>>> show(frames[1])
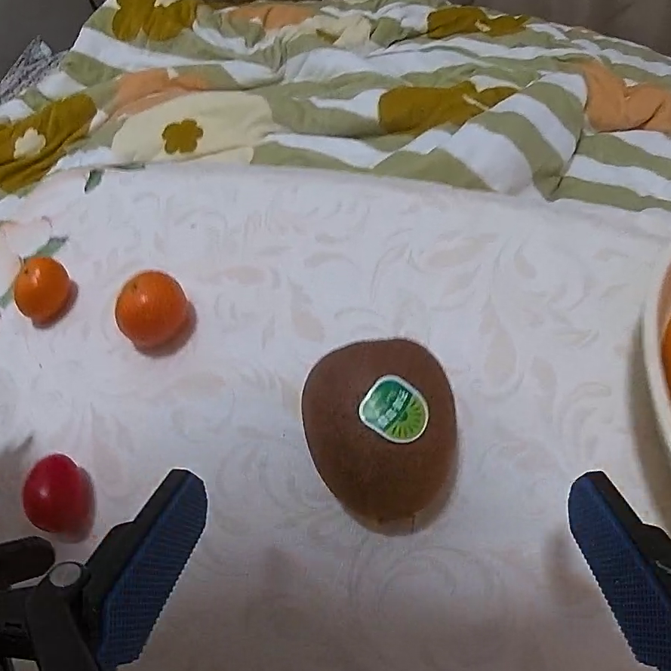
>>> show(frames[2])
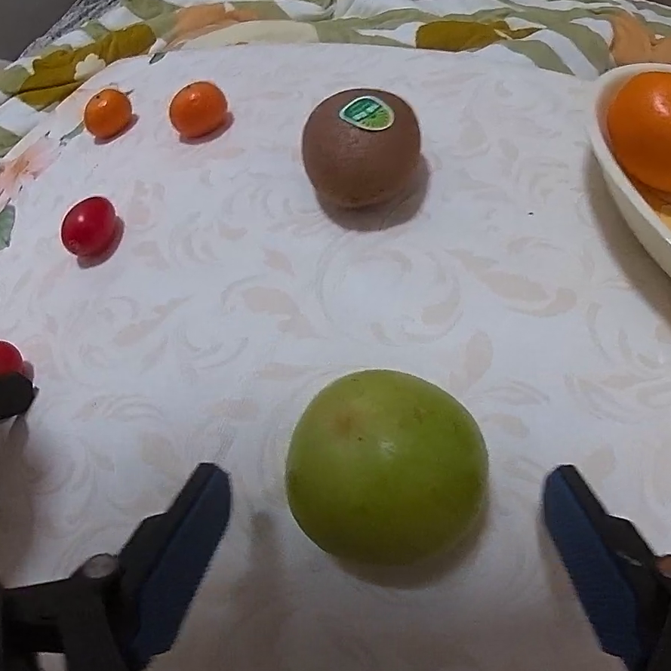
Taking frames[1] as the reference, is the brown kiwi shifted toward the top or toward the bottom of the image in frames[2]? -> toward the top
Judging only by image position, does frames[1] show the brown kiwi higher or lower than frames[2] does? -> lower
